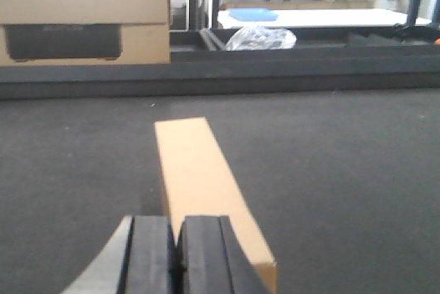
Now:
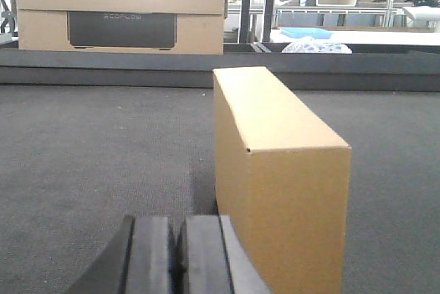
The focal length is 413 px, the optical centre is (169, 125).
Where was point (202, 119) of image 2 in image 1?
[151, 137]
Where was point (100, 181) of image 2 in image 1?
[50, 227]
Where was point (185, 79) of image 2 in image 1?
[133, 89]
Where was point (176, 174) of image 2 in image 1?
[126, 212]
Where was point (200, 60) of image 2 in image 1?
[147, 70]
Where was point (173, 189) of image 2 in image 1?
hidden
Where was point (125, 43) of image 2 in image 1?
[70, 54]
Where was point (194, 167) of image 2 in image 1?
[144, 202]
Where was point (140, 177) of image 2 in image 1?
[91, 219]
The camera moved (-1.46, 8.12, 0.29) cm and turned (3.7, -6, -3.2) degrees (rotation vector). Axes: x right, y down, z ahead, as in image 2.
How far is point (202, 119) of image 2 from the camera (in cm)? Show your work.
Match in image 1: (151, 137)
Lens distortion: small
Without the rotation = (151, 137) rotated by (-3.7, 6, 3.2) degrees = (193, 164)
Shift in y = 164 - 119 = 45 px
Pixels from centre = 164 - 125 = 39 px
Depth = (focal length * move down - pixels from centre * move ahead) / shift = (413 * 8.12 - 39 * 0.29) / 45 = (3353.56 - 11.31) / 45 = 3342.25 / 45 = 74.3 cm
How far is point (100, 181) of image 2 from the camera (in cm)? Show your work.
Match in image 1: (50, 227)
Lens distortion: small
Without the rotation = (50, 227) rotated by (-3.7, 6, 3.2) degrees = (88, 247)
Shift in y = 247 - 181 = 66 px
Pixels from centre = 247 - 125 = 122 px
Depth = (focal length * move down - pixels from centre * move ahead) / shift = (413 * 8.12 - 122 * 0.29) / 66 = (3353.56 - 35.38) / 66 = 3318.18 / 66 = 50.3 cm
